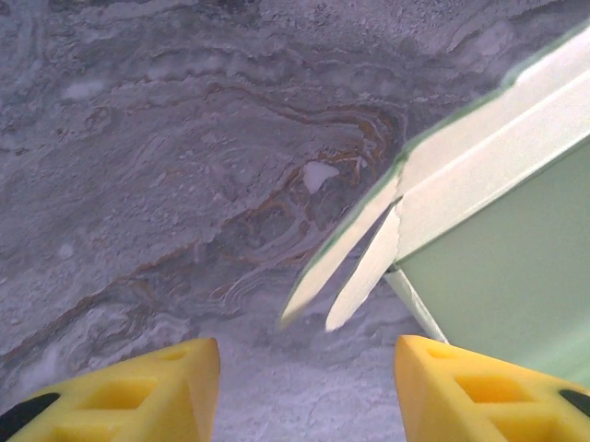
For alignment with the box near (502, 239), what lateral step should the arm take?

Right: 0.114 m.

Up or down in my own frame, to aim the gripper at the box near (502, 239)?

Down.

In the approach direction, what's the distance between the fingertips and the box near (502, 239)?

Around 0.113 m.

